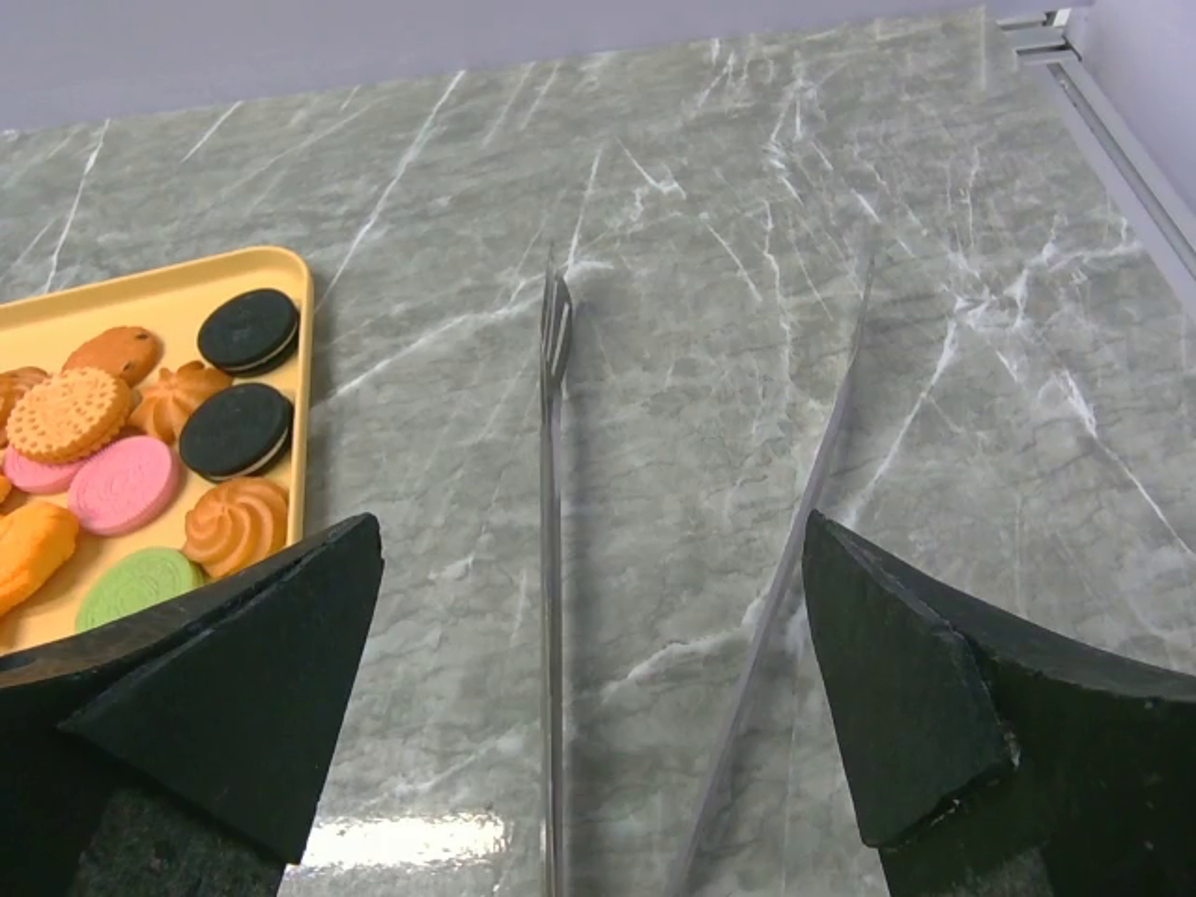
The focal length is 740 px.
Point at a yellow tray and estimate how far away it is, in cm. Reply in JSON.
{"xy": [169, 299], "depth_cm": 37.0}
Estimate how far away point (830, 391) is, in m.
0.296
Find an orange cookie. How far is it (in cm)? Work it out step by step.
Pixel: (126, 354)
Endpoints: (83, 345), (157, 360)
Size in pixels = √((157 - 83)² + (360 - 345)²) = 76 px
Real size ≈ 3.7 cm
Distance from the camera = focal length × real size / size in pixels = 740 × 3.7 / 76 = 36.0 cm
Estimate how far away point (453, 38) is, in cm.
45.8
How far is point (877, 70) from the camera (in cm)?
41.9
